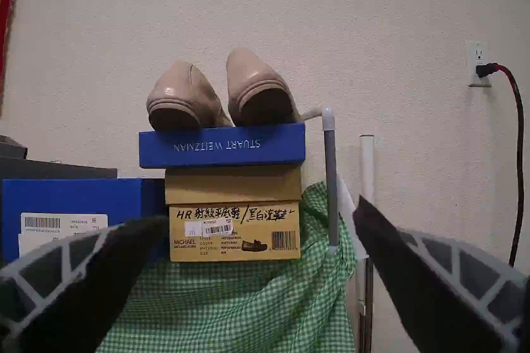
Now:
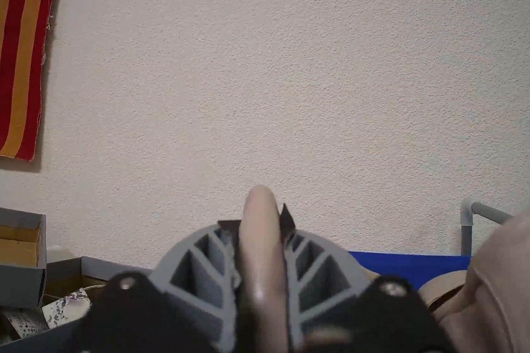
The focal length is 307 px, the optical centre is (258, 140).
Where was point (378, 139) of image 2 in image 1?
hidden
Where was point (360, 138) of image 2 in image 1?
hidden
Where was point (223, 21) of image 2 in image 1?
[145, 7]
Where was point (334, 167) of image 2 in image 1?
hidden
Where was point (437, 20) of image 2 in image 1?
[285, 10]
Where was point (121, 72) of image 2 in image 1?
[69, 41]
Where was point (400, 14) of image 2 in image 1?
[262, 6]
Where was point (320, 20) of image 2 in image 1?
[210, 9]
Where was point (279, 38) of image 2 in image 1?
[183, 19]
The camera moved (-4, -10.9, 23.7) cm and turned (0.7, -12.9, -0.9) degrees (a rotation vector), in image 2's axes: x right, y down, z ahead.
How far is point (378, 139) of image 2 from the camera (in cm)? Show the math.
In image 1: hidden, so can't triangulate
Estimated depth ≈ 42.1 cm
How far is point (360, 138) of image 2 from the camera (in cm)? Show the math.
In image 1: hidden, so can't triangulate
Estimated depth ≈ 42.6 cm
